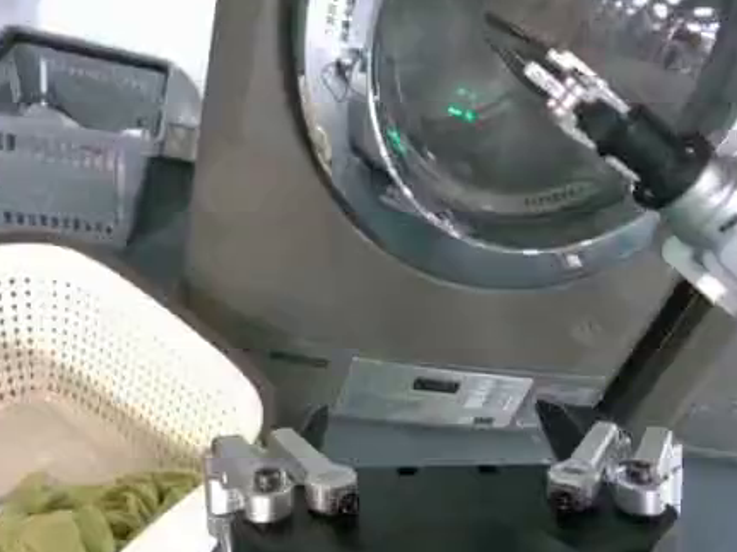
Operator: Order the spot at pixel 229,234 and the spot at pixel 402,412 by distance to the camera: which is closest?
Robot: the spot at pixel 229,234
Operator: please estimate depth for the slotted laundry basket seen at 40,393
Answer in centimetres.
Robot: 70.1 cm
Operator: Estimate the distance from the camera to the spot at pixel 607,65. Answer in centimetres.
Robot: 64.2 cm
Operator: How far are the slotted laundry basket seen at 40,393 and the spot at pixel 402,412 from each other, in centimetres?
Robot: 46.2 cm
Operator: What is the depth value of the spot at pixel 481,99, in centimetres?
Robot: 65.2 cm
